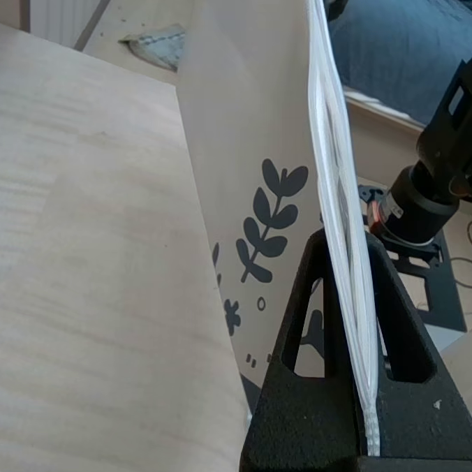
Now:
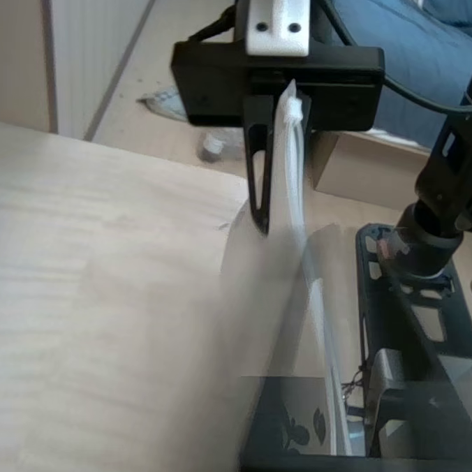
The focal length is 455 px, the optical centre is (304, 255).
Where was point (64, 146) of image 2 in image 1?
[37, 48]
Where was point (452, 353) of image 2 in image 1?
[438, 324]
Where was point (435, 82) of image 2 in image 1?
[433, 53]
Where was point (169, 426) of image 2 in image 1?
[143, 365]
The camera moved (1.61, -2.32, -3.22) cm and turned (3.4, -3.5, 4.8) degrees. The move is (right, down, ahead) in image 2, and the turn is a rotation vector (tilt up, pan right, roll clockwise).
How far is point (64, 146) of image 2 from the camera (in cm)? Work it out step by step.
Same point in image 1: (37, 48)
Lens distortion: too large to triangulate
Estimated depth ≈ 36.6 cm
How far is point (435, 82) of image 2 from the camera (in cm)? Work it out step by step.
Same point in image 1: (433, 53)
Lens distortion: small
Corrected for the turn = (433, 53) rotated by (-3.4, 3.5, -4.8) degrees = (444, 70)
Disparity in y = 70 - 82 = -12 px
Pixels from centre = 70 - 255 = -185 px
Depth = (focal length × move down - pixels from centre × move ahead) / disparity = (455 × (-2.32) - (-185) × (-3.22)) / (-12) = (-1055.6 - 595.7) / (-12) = -1651.3 / (-12) = 137.6 cm
